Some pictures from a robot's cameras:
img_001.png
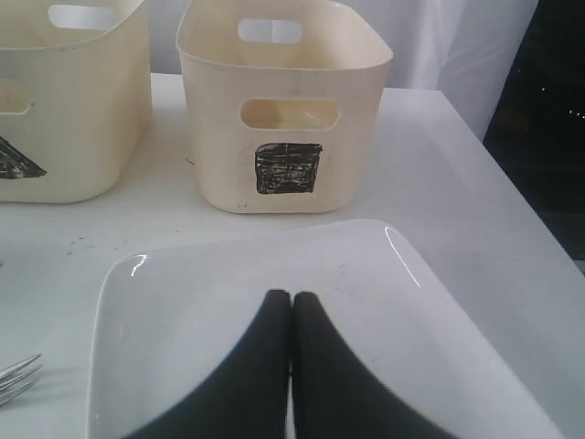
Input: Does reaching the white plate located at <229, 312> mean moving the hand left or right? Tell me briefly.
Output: Going by the photo, left.
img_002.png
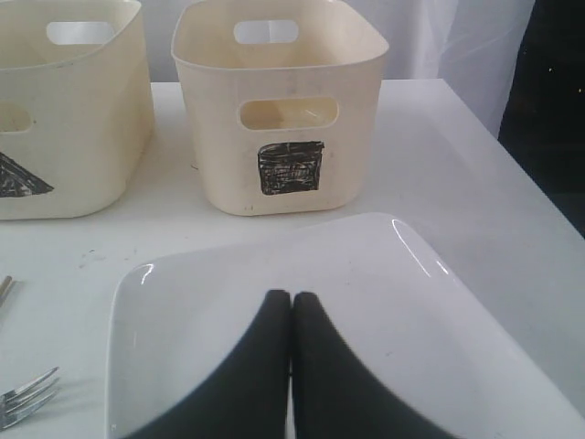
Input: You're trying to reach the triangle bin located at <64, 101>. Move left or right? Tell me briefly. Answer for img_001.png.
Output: left
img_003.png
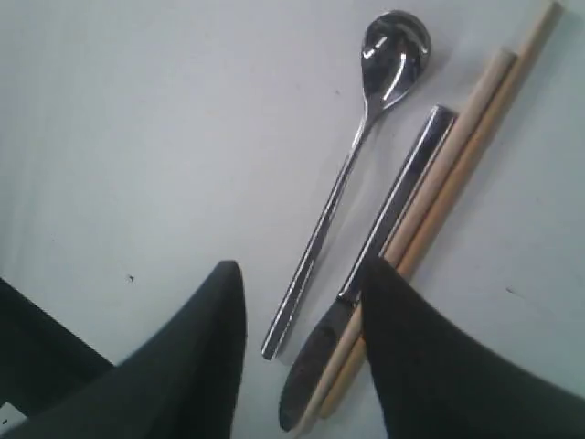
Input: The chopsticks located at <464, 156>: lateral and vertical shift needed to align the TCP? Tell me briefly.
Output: Go 3 inches to the right and 1 inch up.
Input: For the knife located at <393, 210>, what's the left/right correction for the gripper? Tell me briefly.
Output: Close to 2 inches to the right.
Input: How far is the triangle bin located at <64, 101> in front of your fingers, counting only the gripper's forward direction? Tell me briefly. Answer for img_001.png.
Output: Close to 10 inches.
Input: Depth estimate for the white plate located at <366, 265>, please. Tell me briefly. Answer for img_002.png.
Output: Its depth is about 15 inches.
